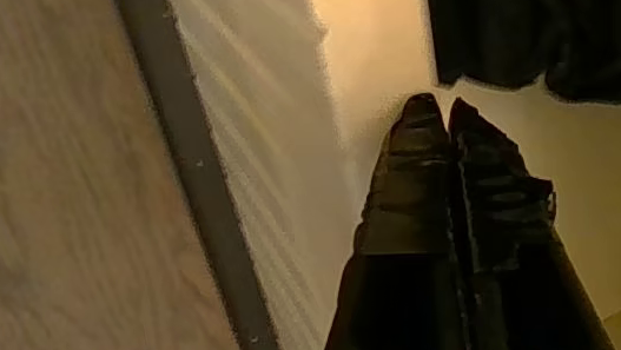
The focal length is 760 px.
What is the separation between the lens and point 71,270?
598mm

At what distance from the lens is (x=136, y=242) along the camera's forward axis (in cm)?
60.7

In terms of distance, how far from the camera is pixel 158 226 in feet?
2.001

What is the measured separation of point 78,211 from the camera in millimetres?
578

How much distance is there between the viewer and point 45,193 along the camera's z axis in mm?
563

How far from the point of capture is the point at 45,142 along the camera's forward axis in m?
0.546

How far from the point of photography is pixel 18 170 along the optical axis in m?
0.548

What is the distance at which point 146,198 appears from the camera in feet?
1.949
